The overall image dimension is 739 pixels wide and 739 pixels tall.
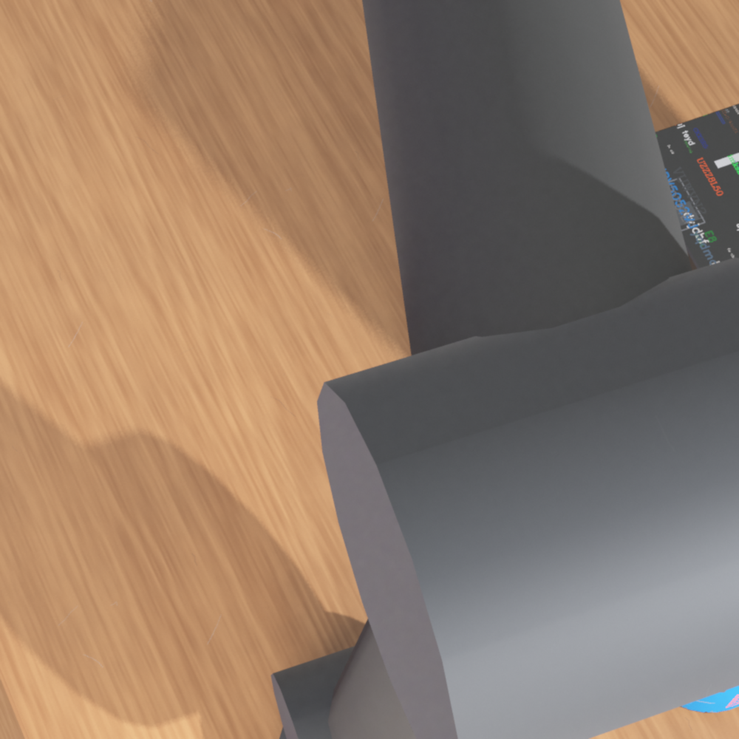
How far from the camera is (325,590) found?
838mm

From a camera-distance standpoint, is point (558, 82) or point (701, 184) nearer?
point (558, 82)

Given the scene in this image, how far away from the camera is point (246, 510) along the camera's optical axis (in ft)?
2.807

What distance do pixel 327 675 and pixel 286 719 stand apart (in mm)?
33

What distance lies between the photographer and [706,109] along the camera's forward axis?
38.47 inches

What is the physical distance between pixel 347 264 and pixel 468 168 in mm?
587

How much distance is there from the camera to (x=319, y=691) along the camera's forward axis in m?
0.682

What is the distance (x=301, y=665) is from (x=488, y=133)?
40.8 centimetres

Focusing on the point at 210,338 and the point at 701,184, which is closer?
the point at 701,184

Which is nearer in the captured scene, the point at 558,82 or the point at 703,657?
the point at 703,657

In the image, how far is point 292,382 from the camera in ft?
2.917

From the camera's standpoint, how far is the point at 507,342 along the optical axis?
306 millimetres

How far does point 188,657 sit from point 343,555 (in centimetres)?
9.5

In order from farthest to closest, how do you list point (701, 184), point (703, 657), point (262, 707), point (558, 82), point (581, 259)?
1. point (262, 707)
2. point (701, 184)
3. point (558, 82)
4. point (581, 259)
5. point (703, 657)

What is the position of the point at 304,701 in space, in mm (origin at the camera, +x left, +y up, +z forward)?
(27, -138, 679)

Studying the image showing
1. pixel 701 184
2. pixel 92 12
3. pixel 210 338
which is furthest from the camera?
pixel 92 12

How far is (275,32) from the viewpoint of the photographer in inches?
39.04

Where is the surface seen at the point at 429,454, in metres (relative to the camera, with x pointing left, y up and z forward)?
(-0.010, -0.015, 0.281)

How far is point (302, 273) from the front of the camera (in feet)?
3.015

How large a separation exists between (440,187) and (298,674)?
395 mm

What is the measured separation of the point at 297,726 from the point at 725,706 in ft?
0.799

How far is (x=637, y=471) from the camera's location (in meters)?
0.281

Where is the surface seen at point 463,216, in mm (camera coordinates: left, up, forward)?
(-19, 31, 331)
